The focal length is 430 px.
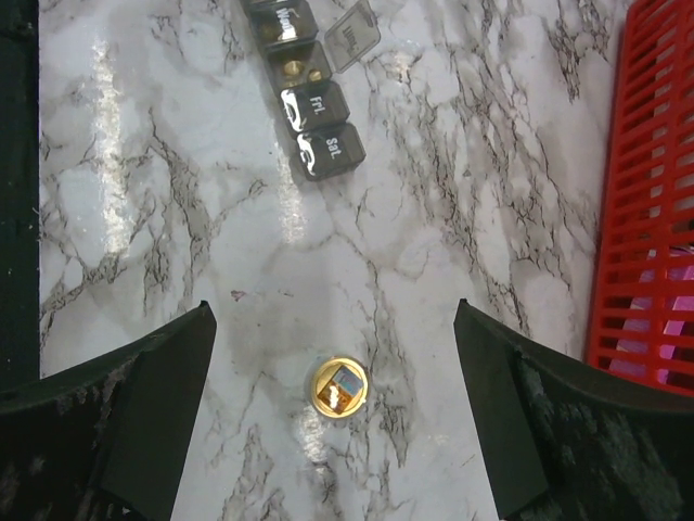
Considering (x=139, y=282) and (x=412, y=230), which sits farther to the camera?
(x=412, y=230)

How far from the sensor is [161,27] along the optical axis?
267 millimetres

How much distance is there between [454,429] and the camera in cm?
29.0

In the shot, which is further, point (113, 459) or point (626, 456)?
point (113, 459)

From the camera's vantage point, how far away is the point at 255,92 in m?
0.279

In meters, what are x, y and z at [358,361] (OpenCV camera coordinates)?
(0.005, 0.064, 0.277)

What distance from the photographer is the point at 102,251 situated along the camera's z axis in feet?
0.810

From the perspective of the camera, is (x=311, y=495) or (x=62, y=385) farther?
(x=311, y=495)

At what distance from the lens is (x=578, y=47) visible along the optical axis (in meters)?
0.350

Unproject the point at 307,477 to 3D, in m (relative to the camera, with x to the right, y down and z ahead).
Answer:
(-0.026, 0.133, 0.263)

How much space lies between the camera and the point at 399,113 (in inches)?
11.94

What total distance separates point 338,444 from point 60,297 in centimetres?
18.7

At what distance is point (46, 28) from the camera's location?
25.0cm

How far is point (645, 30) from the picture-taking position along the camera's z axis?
1.067 ft

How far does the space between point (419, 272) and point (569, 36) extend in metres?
0.243

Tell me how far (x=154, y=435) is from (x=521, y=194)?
0.296 m

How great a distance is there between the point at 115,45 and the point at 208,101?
0.209 ft
